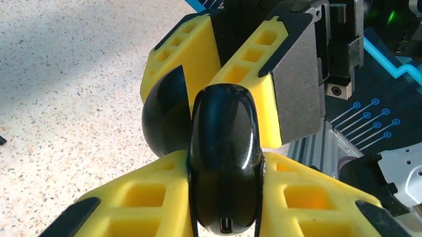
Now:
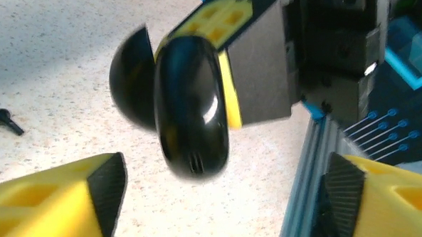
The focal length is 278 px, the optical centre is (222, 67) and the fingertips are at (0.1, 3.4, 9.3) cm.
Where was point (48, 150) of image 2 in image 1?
[32, 158]
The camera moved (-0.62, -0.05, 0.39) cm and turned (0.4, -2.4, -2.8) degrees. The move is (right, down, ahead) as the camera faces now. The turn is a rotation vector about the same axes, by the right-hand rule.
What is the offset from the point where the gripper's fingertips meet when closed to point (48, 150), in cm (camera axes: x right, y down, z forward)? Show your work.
Match in image 1: (32, 158)
Lens distortion: small
Corrected for the turn = (32, 158) rotated by (-0.4, 2.4, 2.8) degrees = (44, 149)
Disparity in x = 44 - 48 = -4 px, too small to triangulate
Estimated depth ≈ 27.5 cm
Right of the camera ≈ -17.5 cm
Down from the camera ≈ 8.4 cm
From the fingertips = (right, down, depth) - fingertips = (-17.5, 8.4, 27.5) - (0.1, 3.4, 9.3) = (-17.6, 5.0, 18.2) cm
Between the fingers? no
